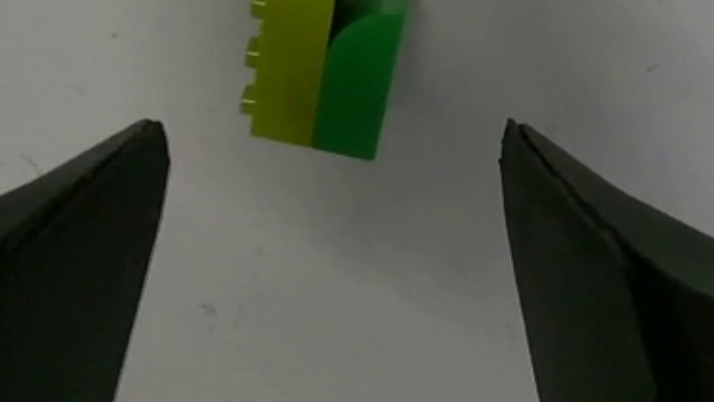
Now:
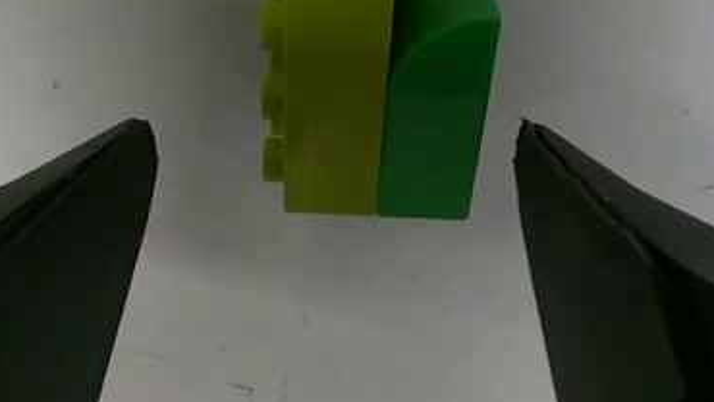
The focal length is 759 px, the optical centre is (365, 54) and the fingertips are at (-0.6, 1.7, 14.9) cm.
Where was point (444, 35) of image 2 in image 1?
[365, 23]
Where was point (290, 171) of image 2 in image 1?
[257, 108]
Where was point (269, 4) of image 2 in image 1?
out of view
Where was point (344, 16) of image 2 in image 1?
[302, 6]
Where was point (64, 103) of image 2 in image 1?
[118, 49]
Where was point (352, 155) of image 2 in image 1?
[298, 102]
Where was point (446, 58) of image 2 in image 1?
[366, 39]
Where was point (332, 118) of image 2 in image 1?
[288, 71]
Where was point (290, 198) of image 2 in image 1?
[255, 127]
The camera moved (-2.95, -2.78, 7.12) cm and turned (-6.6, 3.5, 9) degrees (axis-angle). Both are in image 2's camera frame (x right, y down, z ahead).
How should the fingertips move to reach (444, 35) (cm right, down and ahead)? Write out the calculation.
Same point in image 1: (365, 23)
Lens distortion: small
Corrected for the turn = (365, 23) rotated by (6.6, -3.5, -9) degrees = (307, -61)
Disparity in x = 307 − 444 = -137 px
Pixels from centre = 307 − 365 = -58 px
Depth = (focal length × move right − pixels from centre × move ahead) ÷ disparity = (759 × (-2.95) − (-58) × 7.12) ÷ (-137) = (-2239.05 − (-412.96)) ÷ (-137) = -1826.09 ÷ (-137) = 13.3 cm
Right of the camera = (x − centre x) × depth ÷ focal length = (444 − 365) × 13.3 ÷ 759 = 1.4 cm
Down from the camera = (y − centre y) × depth ÷ focal length = (35 − 54) × 13.3 ÷ 759 = -0.3 cm
From the fingertips = (right, down, depth) − fingertips = (1.4, -0.3, 13.3) − (-0.6, 1.7, 14.9) = (2.0, -2.0, -1.6) cm
Between the fingers? no
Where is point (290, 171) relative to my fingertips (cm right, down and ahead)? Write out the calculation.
Same point in image 1: (257, 108)
Lens distortion: small
Corrected for the turn = (257, 108) rotated by (6.6, -3.5, -9) degrees = (213, 41)
Disparity in y = 41 − 171 = -130 px
Pixels from centre = 41 − 54 = -13 px
Depth = (focal length × move down − pixels from centre × move ahead) ÷ disparity = (759 × (-2.78) − (-13) × 7.12) ÷ (-130) = (-2110.02 − (-92.56)) ÷ (-130) = -2017.46 ÷ (-130) = 15.5 cm
Right of the camera = (x − centre x) × depth ÷ focal length = (290 − 365) × 15.5 ÷ 759 = -1.5 cm
Down from the camera = (y − centre y) × depth ÷ focal length = (171 − 54) × 15.5 ÷ 759 = 2.4 cm
From the fingertips = (right, down, depth) − fingertips = (-1.5, 2.4, 15.5) − (-0.6, 1.7, 14.9) = (-0.9, 0.7, 0.6) cm
Between the fingers? yes
